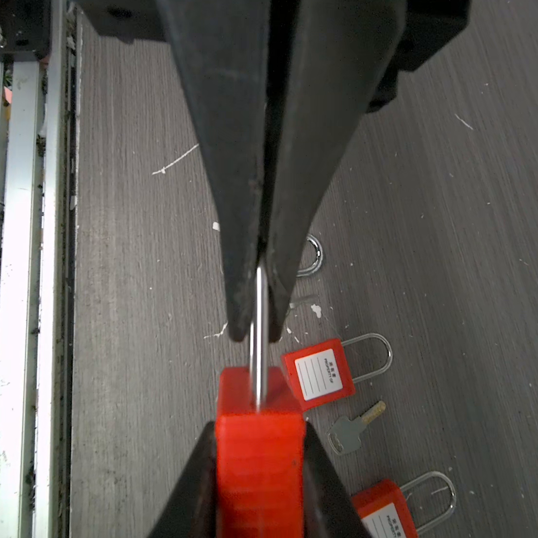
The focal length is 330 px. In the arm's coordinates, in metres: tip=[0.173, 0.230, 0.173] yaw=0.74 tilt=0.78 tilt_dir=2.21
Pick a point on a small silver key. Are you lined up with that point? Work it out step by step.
Small silver key: pixel (346, 429)
Going straight down, the gripper lands at: (255, 435)
Error right in the image ≈ 0.086 m
Error up in the image ≈ -0.029 m
Image right, in the arm's axes = (cos(yaw), sin(yaw)) = (cos(0.74), sin(0.74)) = (0.738, 0.674)
Image up, in the arm's axes = (-sin(yaw), cos(yaw)) = (-0.674, 0.738)
Move = error right × image right + error up × image up = 0.086 × (0.738, 0.674) + (-0.029) × (-0.674, 0.738) = (0.083, 0.037) m
New position = tip + move = (0.173, 0.230) + (0.083, 0.037) = (0.256, 0.267) m
Distance to move = √(0.083² + 0.037²) = 0.091 m
Lined up (within 0.02 m)? 0.091 ≥ 0.02, so no
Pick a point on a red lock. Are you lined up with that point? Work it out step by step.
Red lock: pixel (317, 371)
Going straight down, the gripper lands at: (255, 435)
Error right in the image ≈ 0.060 m
Error up in the image ≈ 0.012 m
Image right, in the arm's axes = (cos(yaw), sin(yaw)) = (cos(0.74), sin(0.74)) = (0.738, 0.674)
Image up, in the arm's axes = (-sin(yaw), cos(yaw)) = (-0.674, 0.738)
Move = error right × image right + error up × image up = 0.060 × (0.738, 0.674) + 0.012 × (-0.674, 0.738) = (0.036, 0.049) m
New position = tip + move = (0.173, 0.230) + (0.036, 0.049) = (0.209, 0.279) m
Distance to move = √(0.036² + 0.049²) = 0.061 m
Lined up (within 0.02 m)? 0.061 ≥ 0.02, so no
